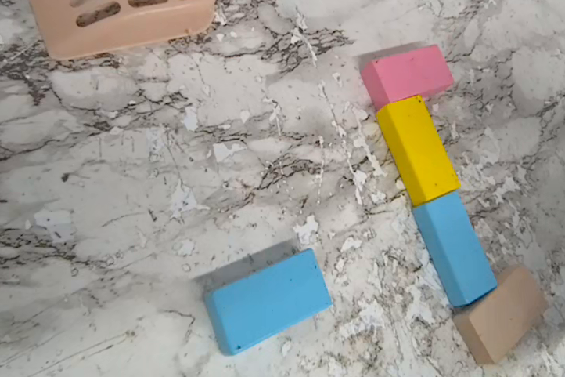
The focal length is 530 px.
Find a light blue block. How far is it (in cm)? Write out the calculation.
Pixel: (260, 304)
Endpoints: (213, 326), (323, 279)
Size in pixels = sqrt((323 - 213)**2 + (326 - 279)**2) = 120 px
Actual size ~ 5.9 cm
Distance from the camera = focal length * actual size / size in pixels = 530 * 5.9 / 120 = 26.1 cm
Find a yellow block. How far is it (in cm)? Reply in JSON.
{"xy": [412, 137], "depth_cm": 32.0}
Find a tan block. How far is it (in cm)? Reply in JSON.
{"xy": [505, 313], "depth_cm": 30.7}
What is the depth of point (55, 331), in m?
0.23
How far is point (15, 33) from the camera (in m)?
0.26
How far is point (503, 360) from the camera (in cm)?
31.4
